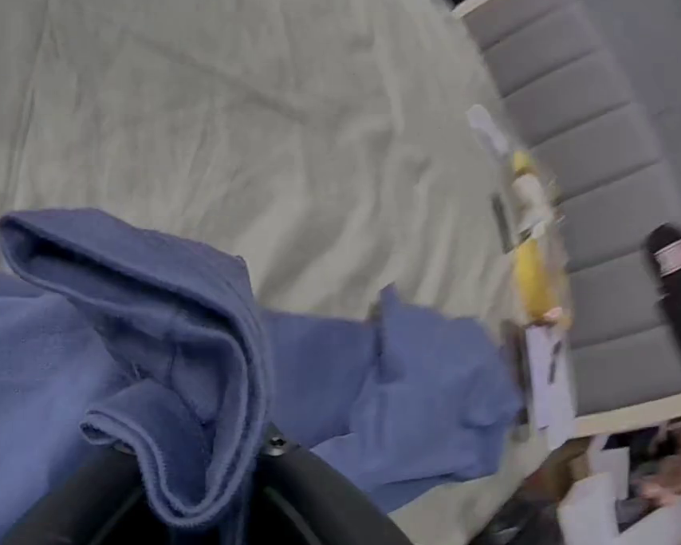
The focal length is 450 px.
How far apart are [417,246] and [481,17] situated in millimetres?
1067

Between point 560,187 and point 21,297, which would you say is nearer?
point 21,297

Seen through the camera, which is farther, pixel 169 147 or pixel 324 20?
pixel 324 20

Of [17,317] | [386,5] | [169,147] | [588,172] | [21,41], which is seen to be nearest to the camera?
[17,317]

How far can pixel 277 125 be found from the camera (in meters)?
0.304

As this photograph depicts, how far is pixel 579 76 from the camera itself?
98.8cm

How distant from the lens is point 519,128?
1081 millimetres

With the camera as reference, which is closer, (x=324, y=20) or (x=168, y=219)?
(x=168, y=219)

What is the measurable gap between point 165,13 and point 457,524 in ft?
1.525

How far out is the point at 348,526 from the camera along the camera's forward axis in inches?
2.74

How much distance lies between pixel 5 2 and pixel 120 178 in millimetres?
114

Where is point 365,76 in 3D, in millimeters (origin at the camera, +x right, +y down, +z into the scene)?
(36, -212, 473)

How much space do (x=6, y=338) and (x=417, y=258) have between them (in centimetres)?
35.3

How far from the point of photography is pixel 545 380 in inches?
27.16

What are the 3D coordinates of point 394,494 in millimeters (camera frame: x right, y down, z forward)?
(44, 151, 296)

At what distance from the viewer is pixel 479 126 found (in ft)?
2.716

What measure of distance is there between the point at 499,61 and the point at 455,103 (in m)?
0.506

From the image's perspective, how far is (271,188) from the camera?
0.278 m

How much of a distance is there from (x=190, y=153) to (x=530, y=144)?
3.386 feet

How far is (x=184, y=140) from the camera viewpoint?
22.9cm

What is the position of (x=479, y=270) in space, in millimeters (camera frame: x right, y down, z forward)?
(176, 1, 565)

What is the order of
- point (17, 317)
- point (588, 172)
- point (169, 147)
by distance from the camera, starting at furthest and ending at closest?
point (588, 172) > point (169, 147) > point (17, 317)

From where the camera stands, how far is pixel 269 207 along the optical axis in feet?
0.889
